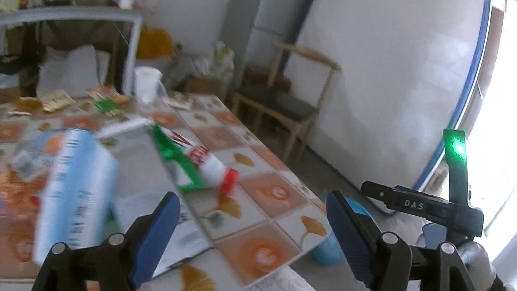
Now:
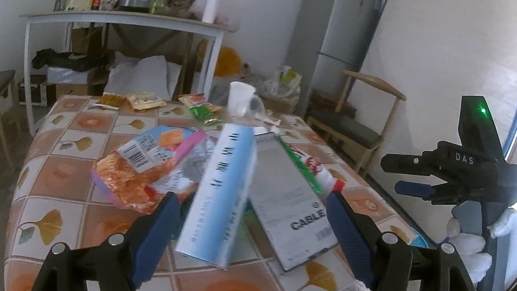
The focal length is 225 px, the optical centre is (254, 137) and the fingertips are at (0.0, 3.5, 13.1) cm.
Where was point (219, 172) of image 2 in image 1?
[58, 183]
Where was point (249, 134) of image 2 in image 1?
[88, 138]
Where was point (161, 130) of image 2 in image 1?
[48, 135]
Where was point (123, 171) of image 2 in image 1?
[13, 184]
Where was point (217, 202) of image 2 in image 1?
[57, 213]
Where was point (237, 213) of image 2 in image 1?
[86, 222]
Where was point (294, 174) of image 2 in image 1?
[159, 171]
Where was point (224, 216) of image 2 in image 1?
[62, 227]
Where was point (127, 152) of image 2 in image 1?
[18, 164]
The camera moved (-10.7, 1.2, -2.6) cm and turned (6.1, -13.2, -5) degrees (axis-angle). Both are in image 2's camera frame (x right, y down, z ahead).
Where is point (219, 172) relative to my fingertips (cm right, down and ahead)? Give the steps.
Same point in image 1: (58, 183)
Lens distortion: too large to triangulate
Depth ≈ 18.9 cm
Right of the camera ≈ -3.0 cm
Down from the camera ≈ 3.1 cm
From the fingertips = (right, down, depth) − fingertips = (-3.0, 3.1, 18.9) − (0.0, 3.5, 13.1) = (-3.0, -0.4, 5.8) cm
Between the fingers? no
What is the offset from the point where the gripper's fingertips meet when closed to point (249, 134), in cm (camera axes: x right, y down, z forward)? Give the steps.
Same point in image 1: (88, 138)
Lens distortion: too large to triangulate
Depth ≈ 22.0 cm
Right of the camera = (x − centre x) × depth / focal length = (249 − 254) × 22.0 / 225 = -0.5 cm
Down from the camera = (y − centre y) × depth / focal length = (134 − 137) × 22.0 / 225 = -0.3 cm
From the fingertips = (right, down, depth) − fingertips = (-0.5, -0.3, 22.0) − (0.0, 3.5, 13.1) = (-0.5, -3.8, 8.9) cm
Between the fingers? no
